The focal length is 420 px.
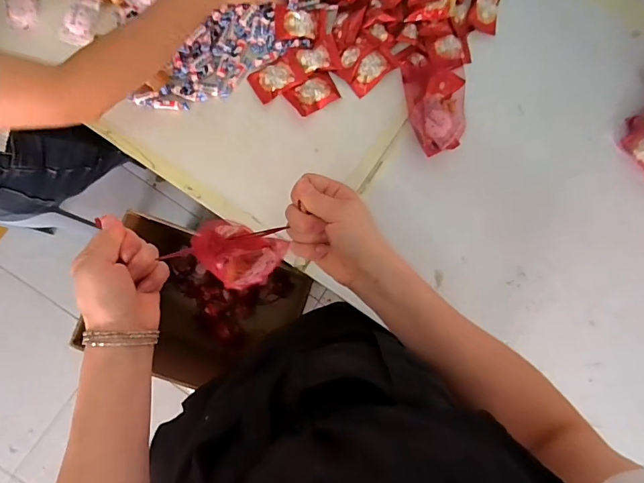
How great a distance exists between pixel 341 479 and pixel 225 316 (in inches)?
43.88

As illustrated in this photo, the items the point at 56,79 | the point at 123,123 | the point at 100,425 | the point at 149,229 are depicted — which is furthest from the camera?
the point at 149,229

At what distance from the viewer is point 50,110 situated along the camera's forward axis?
0.514m

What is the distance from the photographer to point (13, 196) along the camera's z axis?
796 millimetres

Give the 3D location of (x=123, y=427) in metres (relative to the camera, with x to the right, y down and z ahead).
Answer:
(-0.154, 0.145, 0.327)

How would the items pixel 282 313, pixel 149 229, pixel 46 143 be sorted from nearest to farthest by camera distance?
pixel 46 143, pixel 149 229, pixel 282 313

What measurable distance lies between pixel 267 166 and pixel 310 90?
13.1cm

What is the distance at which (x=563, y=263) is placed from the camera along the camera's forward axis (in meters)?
0.628

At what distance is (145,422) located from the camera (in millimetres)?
347

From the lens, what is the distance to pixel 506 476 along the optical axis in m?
0.215

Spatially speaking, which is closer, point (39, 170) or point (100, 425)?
point (100, 425)

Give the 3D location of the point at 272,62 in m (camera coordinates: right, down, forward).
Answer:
(-0.075, -0.271, 0.634)

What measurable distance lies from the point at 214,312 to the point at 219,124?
0.770 metres

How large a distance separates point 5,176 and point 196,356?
740 mm

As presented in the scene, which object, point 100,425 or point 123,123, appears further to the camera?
point 123,123

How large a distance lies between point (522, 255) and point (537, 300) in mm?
73

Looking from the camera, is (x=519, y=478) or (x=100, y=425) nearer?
(x=519, y=478)

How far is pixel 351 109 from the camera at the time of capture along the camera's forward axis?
646 mm

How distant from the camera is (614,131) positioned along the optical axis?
27.13 inches

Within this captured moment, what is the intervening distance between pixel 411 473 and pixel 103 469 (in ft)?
0.753

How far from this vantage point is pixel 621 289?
642mm

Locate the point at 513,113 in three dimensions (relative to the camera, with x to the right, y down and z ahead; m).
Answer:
(0.311, -0.208, 0.682)

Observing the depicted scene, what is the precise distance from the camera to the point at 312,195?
375 mm
